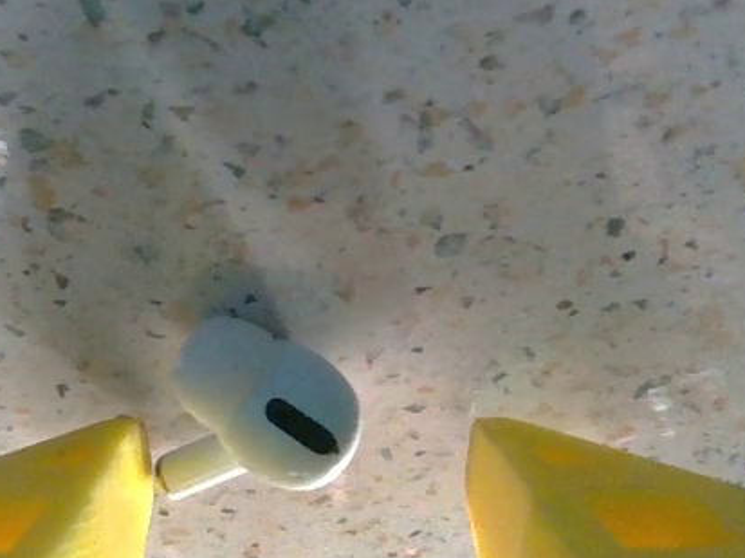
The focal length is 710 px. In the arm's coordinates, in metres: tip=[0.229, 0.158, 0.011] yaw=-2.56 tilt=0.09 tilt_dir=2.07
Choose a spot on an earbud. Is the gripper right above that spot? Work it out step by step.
Earbud: pixel (278, 407)
Going straight down, the gripper lands at: (308, 432)
Error right in the picture ≈ -0.003 m
Error up in the picture ≈ 0.015 m
Picture right, in the arm's axes = (cos(yaw), sin(yaw)) = (cos(-2.56), sin(-2.56)) = (-0.836, -0.549)
Picture up, in the arm's axes = (-sin(yaw), cos(yaw)) = (0.549, -0.836)
Move = error right · picture right + error up · picture up = -0.003 · (-0.836, -0.549) + 0.015 · (0.549, -0.836) = (0.011, -0.011) m
Target = tip + move = (0.229, 0.158) + (0.011, -0.011) = (0.240, 0.147) m
Length of the move = √(0.011² + (-0.011)²) = 0.016 m
Lined up (within 0.02 m)? 0.016 < 0.02, so yes
